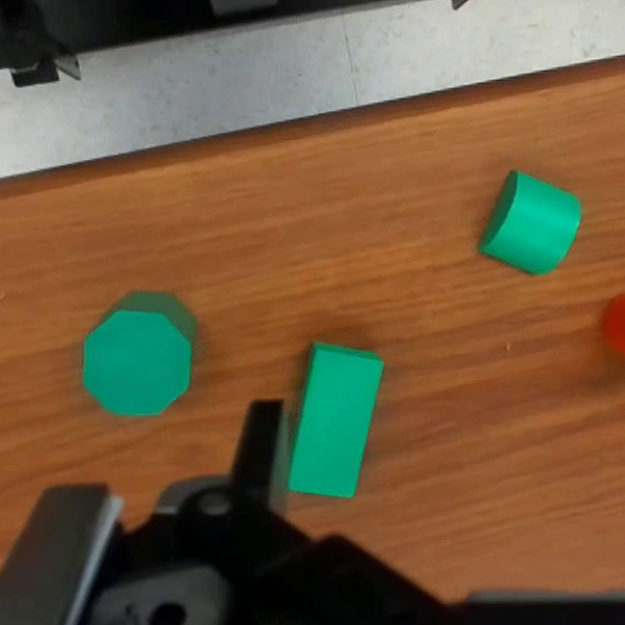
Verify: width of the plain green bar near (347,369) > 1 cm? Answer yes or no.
yes
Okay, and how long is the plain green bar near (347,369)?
6.4 cm
